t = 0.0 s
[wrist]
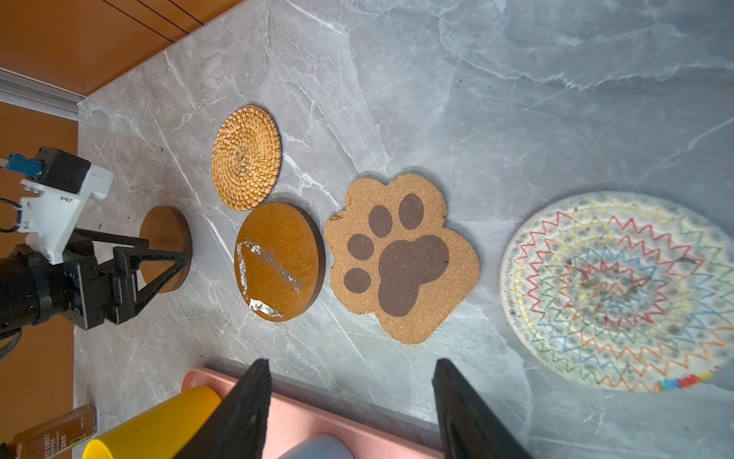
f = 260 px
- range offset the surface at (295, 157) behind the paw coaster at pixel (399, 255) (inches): 2
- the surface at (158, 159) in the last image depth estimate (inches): 14
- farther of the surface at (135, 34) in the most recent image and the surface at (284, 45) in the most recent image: surface at (135, 34) in the most recent image
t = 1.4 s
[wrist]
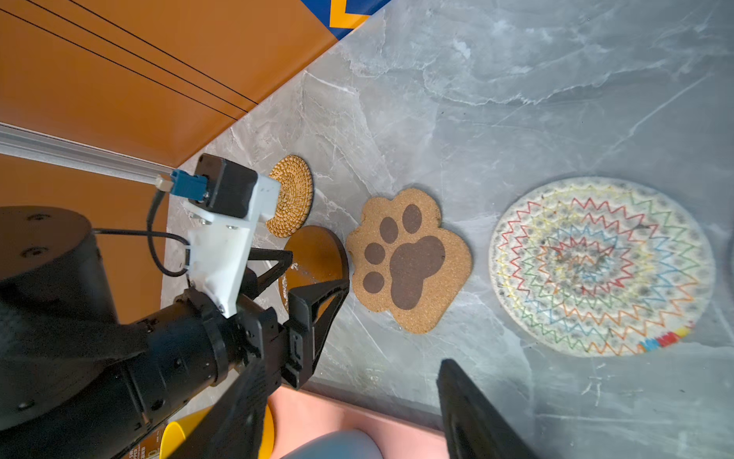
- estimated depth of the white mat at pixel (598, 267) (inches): 7
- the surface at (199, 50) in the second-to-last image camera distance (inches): 13
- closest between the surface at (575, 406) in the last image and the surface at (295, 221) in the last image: surface at (575, 406) in the last image
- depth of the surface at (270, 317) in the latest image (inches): 6
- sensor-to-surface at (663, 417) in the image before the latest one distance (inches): 6
